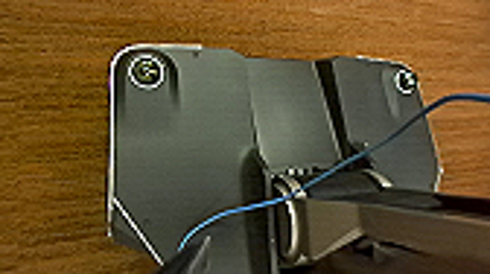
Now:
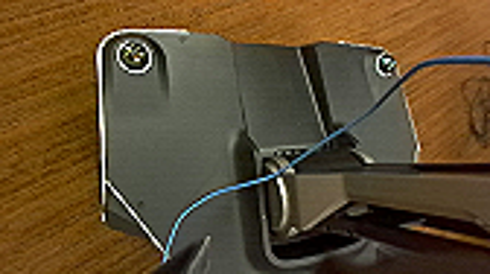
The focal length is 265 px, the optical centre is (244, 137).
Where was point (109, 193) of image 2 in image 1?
[115, 210]
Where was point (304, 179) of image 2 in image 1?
[316, 205]
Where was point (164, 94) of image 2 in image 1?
[175, 109]
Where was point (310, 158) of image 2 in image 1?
[324, 182]
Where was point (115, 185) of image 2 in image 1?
[121, 202]
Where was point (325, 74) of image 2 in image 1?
[341, 89]
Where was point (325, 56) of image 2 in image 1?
[341, 70]
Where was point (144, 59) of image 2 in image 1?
[155, 74]
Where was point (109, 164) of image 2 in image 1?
[117, 181]
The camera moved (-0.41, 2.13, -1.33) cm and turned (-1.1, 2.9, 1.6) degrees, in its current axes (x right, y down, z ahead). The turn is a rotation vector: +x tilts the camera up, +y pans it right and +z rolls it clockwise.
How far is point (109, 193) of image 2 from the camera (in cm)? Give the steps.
Same point in image 1: (115, 210)
Lens distortion: small
With the camera's turn undone = (115, 210) rotated by (1.1, -2.9, -1.6) degrees = (101, 210)
Parallax in y = 210 - 193 = 17 px
Pixels from centre = 210 - 137 = 73 px
Depth = (focal length · move down - pixels from centre · move ahead) / parallax = (265 · 2.13 - 73 · (-1.33)) / 17 = (564.45 - (-97.09)) / 17 = 661.54 / 17 = 38.9 cm
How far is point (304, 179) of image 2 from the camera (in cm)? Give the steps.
Same point in image 1: (316, 205)
Lens distortion: small
With the camera's turn undone = (316, 205) rotated by (1.1, -2.9, -1.6) degrees = (303, 197)
Parallax in y = 197 - 179 = 18 px
Pixels from centre = 197 - 137 = 60 px
Depth = (focal length · move down - pixels from centre · move ahead) / parallax = (265 · 2.13 - 60 · (-1.33)) / 18 = (564.45 - (-79.8)) / 18 = 644.25 / 18 = 35.8 cm
